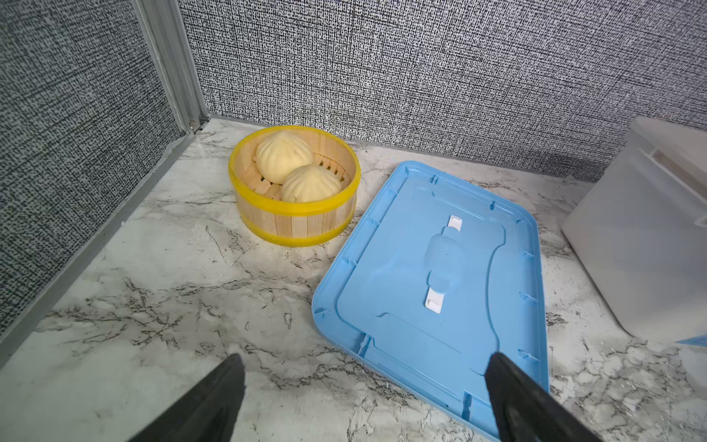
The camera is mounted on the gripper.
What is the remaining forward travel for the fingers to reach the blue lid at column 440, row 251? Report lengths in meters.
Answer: approximately 0.226 meters
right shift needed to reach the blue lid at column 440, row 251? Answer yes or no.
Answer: yes
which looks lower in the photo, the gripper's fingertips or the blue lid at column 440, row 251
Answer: the gripper's fingertips
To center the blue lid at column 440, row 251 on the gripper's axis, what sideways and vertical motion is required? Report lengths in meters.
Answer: right: 0.108 meters and down: 0.092 meters
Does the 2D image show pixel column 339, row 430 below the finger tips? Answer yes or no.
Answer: yes
